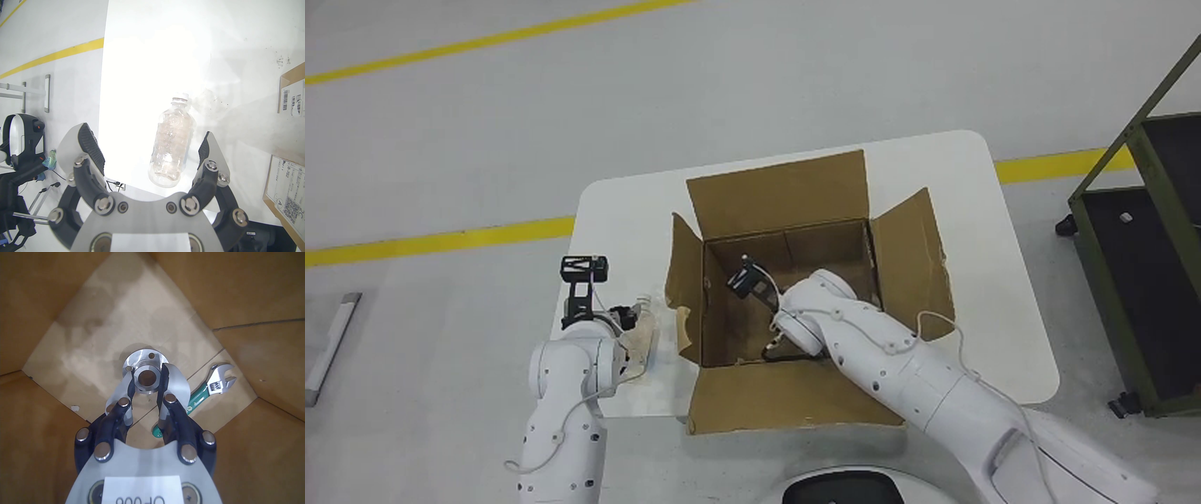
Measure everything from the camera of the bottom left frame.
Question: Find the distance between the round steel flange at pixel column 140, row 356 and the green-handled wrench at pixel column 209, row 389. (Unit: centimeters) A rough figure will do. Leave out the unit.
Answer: 11

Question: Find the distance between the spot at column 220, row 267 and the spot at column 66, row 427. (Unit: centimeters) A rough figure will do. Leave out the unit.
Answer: 23

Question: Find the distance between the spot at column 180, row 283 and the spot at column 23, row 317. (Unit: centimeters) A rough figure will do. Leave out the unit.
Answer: 16

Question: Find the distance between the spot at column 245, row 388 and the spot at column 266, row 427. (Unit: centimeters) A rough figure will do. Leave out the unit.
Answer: 6

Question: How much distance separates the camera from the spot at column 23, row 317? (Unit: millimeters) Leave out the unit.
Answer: 97

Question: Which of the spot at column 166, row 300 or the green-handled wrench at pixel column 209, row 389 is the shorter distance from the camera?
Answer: spot at column 166, row 300

